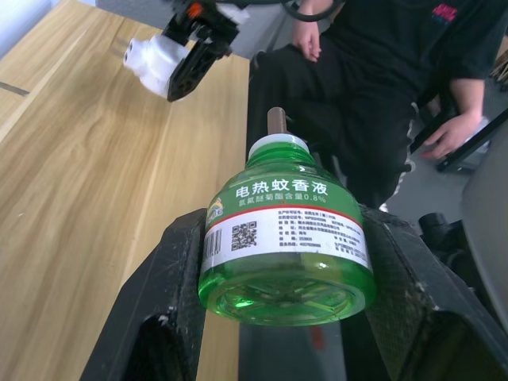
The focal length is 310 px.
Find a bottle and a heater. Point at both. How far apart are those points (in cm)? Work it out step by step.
Bottle: at (286, 239), depth ≈ 6.3 cm
Heater: at (150, 60), depth ≈ 29.6 cm
Gap in the image plane ≈ 17.0 cm
Depth gap = 29.6 − 6.3 = 23.3 cm
Straight-line distance = √(gap in the image plane² + depth gap²) = √(17.0² + 23.3²) = 28.8 cm
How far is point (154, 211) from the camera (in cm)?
30.0
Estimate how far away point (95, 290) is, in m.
0.24
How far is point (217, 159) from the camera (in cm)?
37.4
